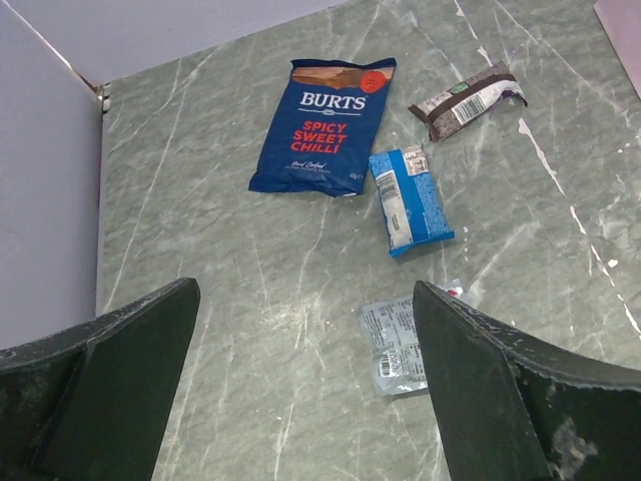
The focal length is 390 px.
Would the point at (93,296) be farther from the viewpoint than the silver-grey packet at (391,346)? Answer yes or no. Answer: yes
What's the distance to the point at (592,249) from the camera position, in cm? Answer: I'd say 35.6 centimetres.
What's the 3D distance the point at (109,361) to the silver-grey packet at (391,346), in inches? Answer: Around 11.0 inches.
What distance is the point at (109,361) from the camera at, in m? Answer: Roughly 0.091 metres from the viewpoint.
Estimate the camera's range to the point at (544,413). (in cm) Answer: Roughly 6.8 centimetres.
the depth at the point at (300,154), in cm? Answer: I'd estimate 43.9 centimetres.
